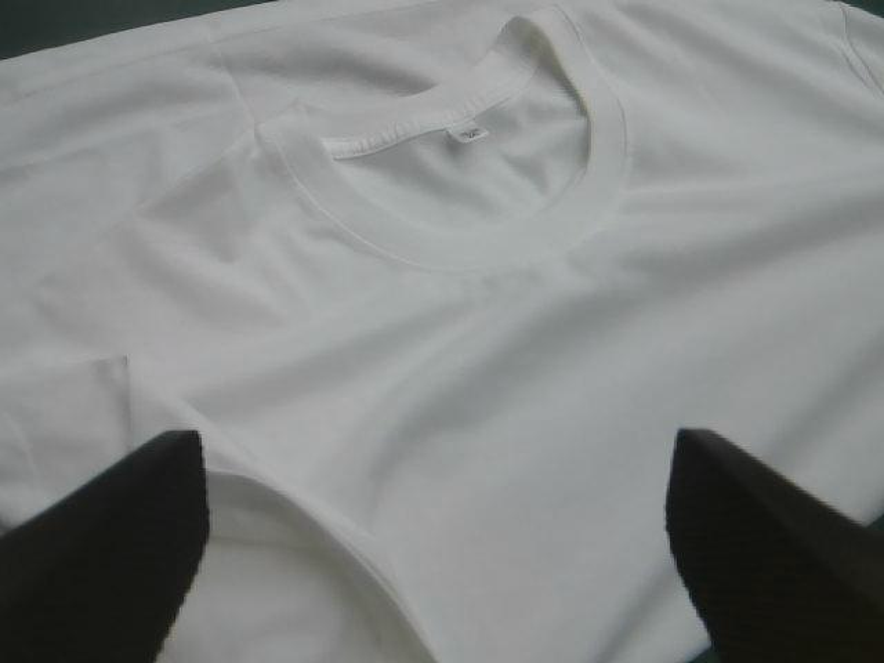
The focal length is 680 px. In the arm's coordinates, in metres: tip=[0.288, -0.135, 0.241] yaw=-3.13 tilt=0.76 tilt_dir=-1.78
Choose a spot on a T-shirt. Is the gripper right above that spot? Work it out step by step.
T-shirt: pixel (446, 303)
Where the gripper would land: (362, 527)
Error right in the picture ≈ 0.037 m
Error up in the picture ≈ 0.097 m
Picture right, in the arm's axes = (cos(yaw), sin(yaw)) = (cos(-3.13), sin(-3.13)) = (-1.000, -0.012)
Picture up, in the arm's axes = (-sin(yaw), cos(yaw)) = (0.012, -1.000)
Move = error right × picture right + error up × picture up = 0.037 × (-1.000, -0.012) + 0.097 × (0.012, -1.000) = (-0.036, -0.097) m
New position = tip + move = (0.288, -0.135) + (-0.036, -0.097) = (0.252, -0.232) m
Length of the move = √((-0.036)² + (-0.097)²) = 0.103 m
Lined up (within 0.02 m)? 0.103 ≥ 0.02, so no
